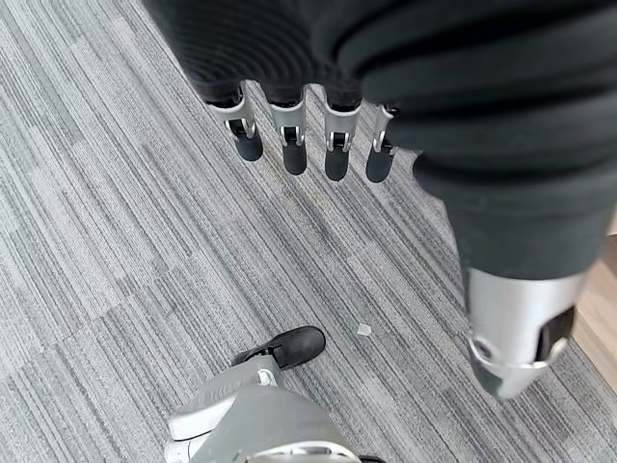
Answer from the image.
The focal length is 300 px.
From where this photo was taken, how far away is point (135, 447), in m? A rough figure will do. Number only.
0.56
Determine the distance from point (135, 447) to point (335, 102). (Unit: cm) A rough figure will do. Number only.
70
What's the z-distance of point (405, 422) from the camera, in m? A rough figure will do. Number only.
0.57
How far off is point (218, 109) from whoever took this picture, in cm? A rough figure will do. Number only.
13
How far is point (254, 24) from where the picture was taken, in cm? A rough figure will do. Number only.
6
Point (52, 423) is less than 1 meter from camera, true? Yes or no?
Yes.
